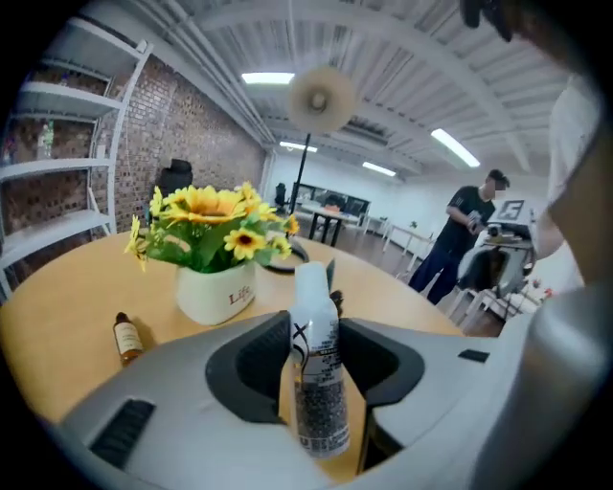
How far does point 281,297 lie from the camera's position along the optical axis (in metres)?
0.260

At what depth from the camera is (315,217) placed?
2430mm

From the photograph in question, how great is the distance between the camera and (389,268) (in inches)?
109.73

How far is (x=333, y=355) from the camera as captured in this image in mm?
87

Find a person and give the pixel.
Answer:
(467, 229)

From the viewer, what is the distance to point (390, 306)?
0.976ft

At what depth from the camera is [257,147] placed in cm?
432.8

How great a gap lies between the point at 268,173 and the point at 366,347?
6.103 meters

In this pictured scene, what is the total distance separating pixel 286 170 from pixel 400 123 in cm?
417.2

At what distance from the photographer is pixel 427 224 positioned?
12.544 feet

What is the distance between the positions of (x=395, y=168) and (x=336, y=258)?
626.8cm

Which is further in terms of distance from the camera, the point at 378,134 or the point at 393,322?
the point at 378,134

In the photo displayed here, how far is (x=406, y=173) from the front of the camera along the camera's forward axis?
15.786ft

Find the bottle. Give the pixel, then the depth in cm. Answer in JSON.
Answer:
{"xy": [314, 324], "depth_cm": 9.1}

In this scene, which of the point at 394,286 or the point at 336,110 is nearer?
the point at 336,110

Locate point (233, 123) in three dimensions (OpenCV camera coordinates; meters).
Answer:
(-1.791, -2.751, 2.608)

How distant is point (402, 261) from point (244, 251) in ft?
13.948

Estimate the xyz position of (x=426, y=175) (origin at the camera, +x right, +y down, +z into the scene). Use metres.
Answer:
(3.959, -2.208, 3.850)

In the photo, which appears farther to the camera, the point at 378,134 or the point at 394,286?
the point at 378,134
